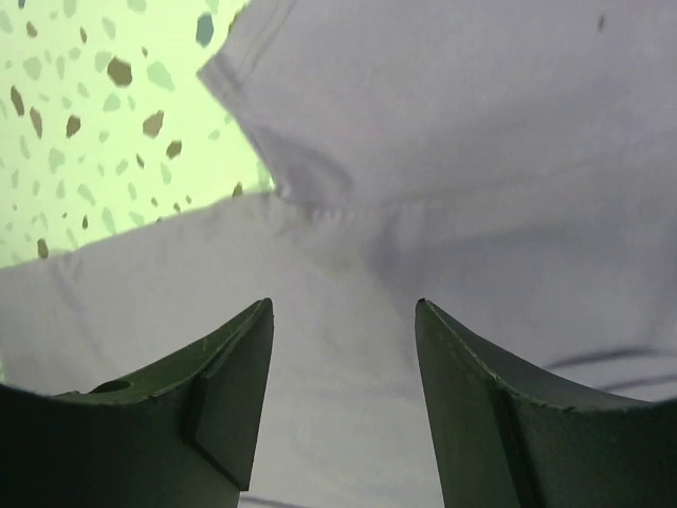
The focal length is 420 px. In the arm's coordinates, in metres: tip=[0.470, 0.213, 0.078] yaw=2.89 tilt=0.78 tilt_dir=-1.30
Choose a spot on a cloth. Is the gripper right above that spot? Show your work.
Cloth: pixel (469, 156)
Spot straight below the gripper: (400, 271)
Error right in the image ≈ 0.030 m
Error up in the image ≈ 0.054 m
Image right, in the arm's axes = (cos(yaw), sin(yaw)) = (cos(2.89), sin(2.89)) = (-0.969, 0.249)
Image up, in the arm's axes = (-sin(yaw), cos(yaw)) = (-0.249, -0.969)
Move = error right × image right + error up × image up = 0.030 × (-0.969, 0.249) + 0.054 × (-0.249, -0.969) = (-0.043, -0.045) m
New position = tip + move = (0.470, 0.213) + (-0.043, -0.045) = (0.427, 0.168) m
Length of the move = √((-0.043)² + (-0.045)²) = 0.062 m
Lined up (within 0.02 m)? 0.062 ≥ 0.02, so no
